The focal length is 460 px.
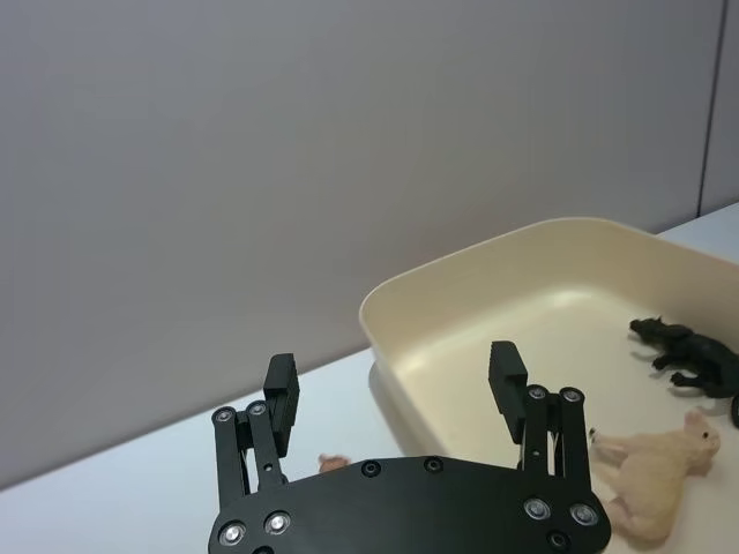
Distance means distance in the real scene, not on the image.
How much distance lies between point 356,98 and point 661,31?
0.31m

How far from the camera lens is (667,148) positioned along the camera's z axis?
481 millimetres

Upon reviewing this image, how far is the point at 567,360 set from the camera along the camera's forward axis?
373mm

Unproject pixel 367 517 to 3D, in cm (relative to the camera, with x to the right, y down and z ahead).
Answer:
(-0.1, 5.7, 10.4)

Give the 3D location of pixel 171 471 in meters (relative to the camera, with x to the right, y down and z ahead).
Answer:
(-0.155, 0.157, 0.351)

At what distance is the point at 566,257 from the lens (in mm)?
431

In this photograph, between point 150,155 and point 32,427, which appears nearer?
point 150,155

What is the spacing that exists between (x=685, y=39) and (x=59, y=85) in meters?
0.53

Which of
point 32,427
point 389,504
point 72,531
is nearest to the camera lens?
point 389,504

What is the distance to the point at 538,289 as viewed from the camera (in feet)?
1.45

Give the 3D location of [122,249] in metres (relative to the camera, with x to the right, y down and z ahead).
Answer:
(-0.182, -0.015, 0.332)

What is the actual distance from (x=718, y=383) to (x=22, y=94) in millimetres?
485

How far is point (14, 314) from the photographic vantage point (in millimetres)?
322

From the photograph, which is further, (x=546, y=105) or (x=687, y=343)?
(x=546, y=105)

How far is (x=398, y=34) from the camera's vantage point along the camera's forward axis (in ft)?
1.12

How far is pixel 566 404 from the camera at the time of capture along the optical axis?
0.470 feet

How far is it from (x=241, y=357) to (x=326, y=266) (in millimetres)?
109

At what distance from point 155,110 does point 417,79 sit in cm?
19.6

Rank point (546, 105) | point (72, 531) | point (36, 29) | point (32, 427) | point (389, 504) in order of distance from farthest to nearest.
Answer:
1. point (546, 105)
2. point (32, 427)
3. point (72, 531)
4. point (36, 29)
5. point (389, 504)

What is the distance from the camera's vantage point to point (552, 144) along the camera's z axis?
0.43 metres

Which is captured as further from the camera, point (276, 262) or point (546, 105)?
point (546, 105)

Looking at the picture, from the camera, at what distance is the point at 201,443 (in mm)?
371
